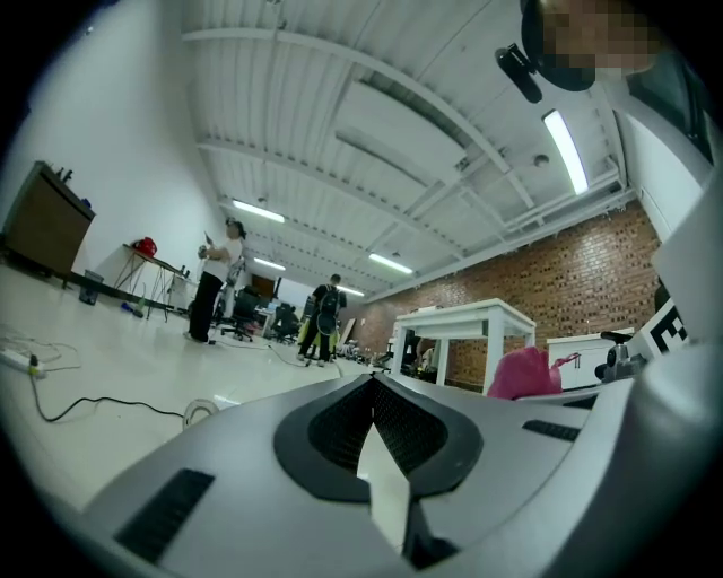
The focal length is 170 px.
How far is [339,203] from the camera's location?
309.7 cm

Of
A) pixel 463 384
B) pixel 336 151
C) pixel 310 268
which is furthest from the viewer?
pixel 310 268

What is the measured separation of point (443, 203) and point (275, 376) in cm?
335.3

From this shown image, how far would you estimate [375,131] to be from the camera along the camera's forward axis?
1.454 m

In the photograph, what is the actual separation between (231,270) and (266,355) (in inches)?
52.61

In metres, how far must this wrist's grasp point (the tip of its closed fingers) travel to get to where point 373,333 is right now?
6.263

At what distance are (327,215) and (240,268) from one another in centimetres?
217.1

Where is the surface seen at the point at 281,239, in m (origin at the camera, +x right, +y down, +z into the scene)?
(-2.615, -1.509, 4.757)

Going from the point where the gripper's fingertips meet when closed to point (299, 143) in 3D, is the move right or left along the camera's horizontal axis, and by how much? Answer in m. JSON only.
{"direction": "left", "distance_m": 1.016}

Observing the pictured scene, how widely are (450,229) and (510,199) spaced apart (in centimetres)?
125.8

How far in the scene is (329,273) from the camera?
6.526 meters

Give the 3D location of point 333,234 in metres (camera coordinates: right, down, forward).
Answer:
(-0.857, -1.380, 4.098)

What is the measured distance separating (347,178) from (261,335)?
4.813m

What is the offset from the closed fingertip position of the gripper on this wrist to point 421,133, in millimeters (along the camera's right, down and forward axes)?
(547, -1677, 1262)

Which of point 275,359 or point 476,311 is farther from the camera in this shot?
point 275,359

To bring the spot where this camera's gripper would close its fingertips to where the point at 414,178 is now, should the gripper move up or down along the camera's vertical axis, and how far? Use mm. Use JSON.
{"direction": "up", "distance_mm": 1522}

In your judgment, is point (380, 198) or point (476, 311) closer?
point (476, 311)

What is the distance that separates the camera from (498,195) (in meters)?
2.044

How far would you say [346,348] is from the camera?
5218mm

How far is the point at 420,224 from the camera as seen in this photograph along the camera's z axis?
3.123 m

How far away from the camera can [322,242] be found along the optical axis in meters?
4.527

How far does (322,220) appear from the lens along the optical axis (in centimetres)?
367.2

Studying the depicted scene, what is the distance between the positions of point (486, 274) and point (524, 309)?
1.048 m

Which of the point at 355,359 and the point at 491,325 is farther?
the point at 355,359

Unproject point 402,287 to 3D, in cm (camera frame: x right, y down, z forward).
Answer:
(111.1, -7.5, 547.1)

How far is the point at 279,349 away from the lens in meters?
3.255

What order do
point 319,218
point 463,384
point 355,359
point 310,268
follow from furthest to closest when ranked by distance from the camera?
point 310,268, point 355,359, point 319,218, point 463,384
